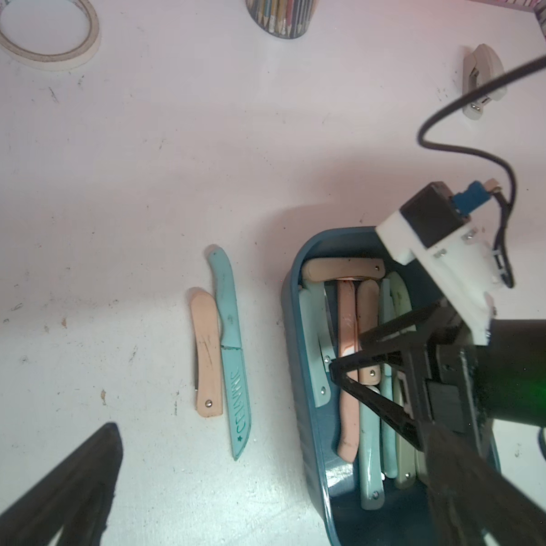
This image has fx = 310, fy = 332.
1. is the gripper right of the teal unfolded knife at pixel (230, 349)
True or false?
True.
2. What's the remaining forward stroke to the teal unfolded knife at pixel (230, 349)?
About 14.3 centimeters.
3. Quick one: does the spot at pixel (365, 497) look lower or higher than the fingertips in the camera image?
Lower.
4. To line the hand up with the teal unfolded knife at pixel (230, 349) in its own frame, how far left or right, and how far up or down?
3.3 centimeters left, then 8.9 centimeters down.
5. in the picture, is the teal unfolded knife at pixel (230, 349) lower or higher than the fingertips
Higher.
